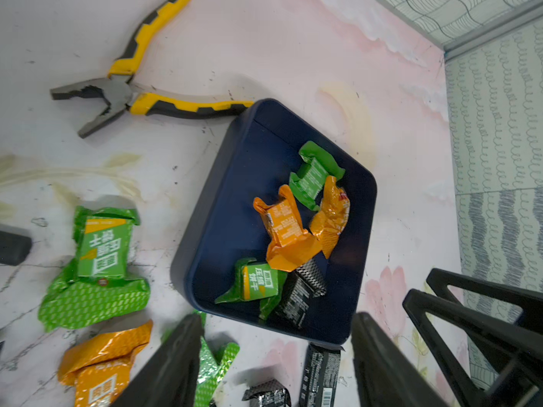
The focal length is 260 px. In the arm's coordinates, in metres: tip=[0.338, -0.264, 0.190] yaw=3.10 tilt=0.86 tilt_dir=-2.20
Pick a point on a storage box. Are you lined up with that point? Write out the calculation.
Storage box: at (245, 181)
Where the gripper would land, going straight down: (191, 285)
Error right in the image ≈ 0.066 m
Error up in the image ≈ 0.091 m
Image right, in the arm's axes = (cos(yaw), sin(yaw)) = (cos(3.10), sin(3.10)) = (-0.999, 0.042)
Image up, in the arm's axes = (-sin(yaw), cos(yaw)) = (-0.042, -0.999)
Move = error right × image right + error up × image up = 0.066 × (-0.999, 0.042) + 0.091 × (-0.042, -0.999) = (-0.070, -0.088) m
Goal = tip + move = (0.338, -0.264) + (-0.070, -0.088) = (0.268, -0.352) m
Length of the move = √((-0.070)² + (-0.088)²) = 0.112 m
Lined up (within 0.02 m)? 0.112 ≥ 0.02, so no
